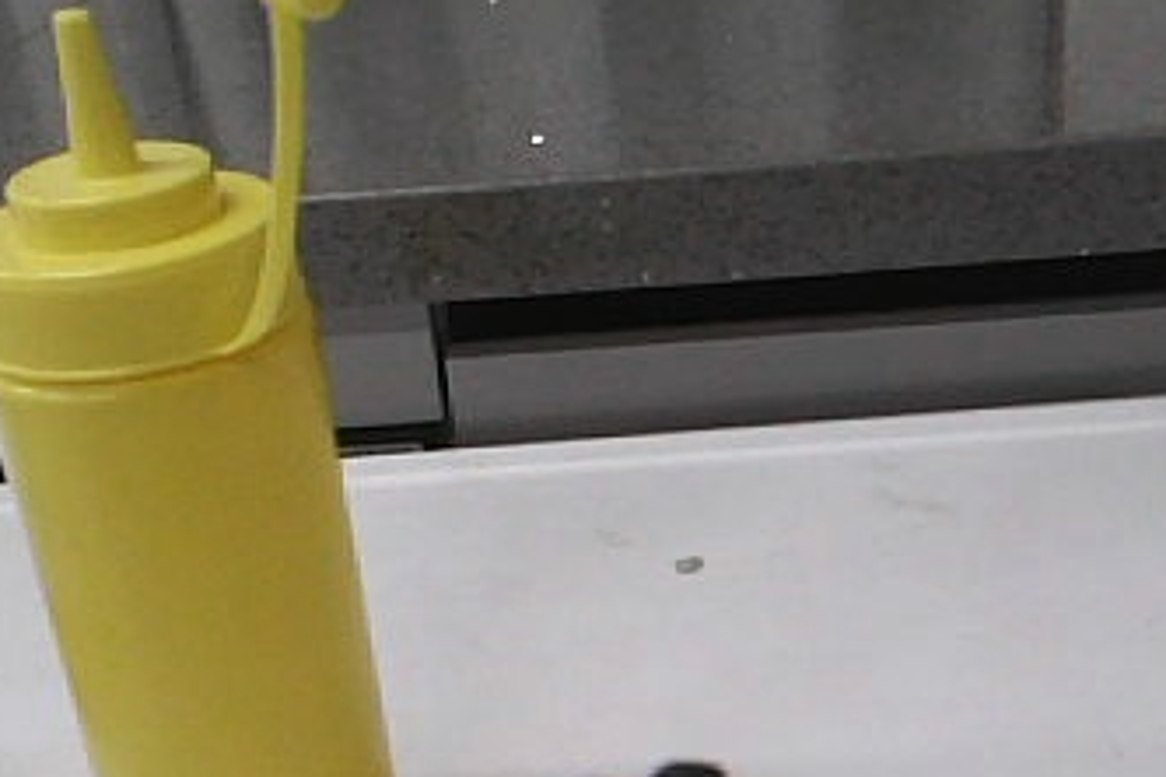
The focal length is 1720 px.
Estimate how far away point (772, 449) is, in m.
0.581
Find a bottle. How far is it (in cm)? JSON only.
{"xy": [145, 341], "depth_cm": 30.8}
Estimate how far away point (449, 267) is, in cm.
56.6
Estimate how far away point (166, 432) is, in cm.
31.5
